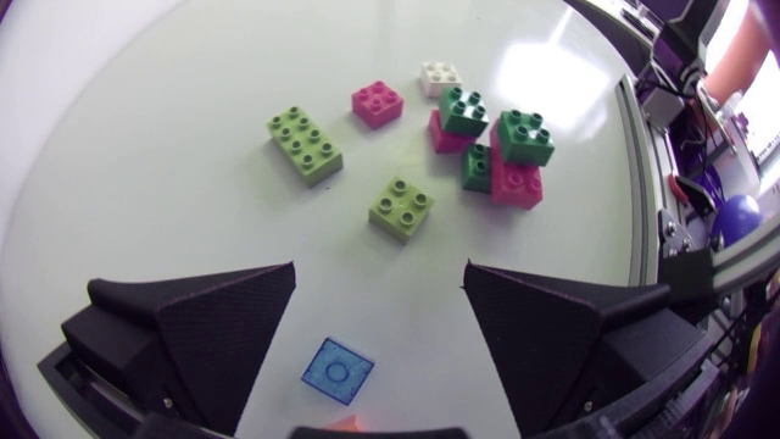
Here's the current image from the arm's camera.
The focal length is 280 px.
What's farther from the viewpoint: the small square plastic brick at pixel (336, 371) or the longer lime-green brick at pixel (310, 150)?

the longer lime-green brick

What's the longer lime-green brick at pixel (310, 150)'s width?

3.0 cm

Say the depth of the white square brick at pixel (440, 77).

22.9 cm

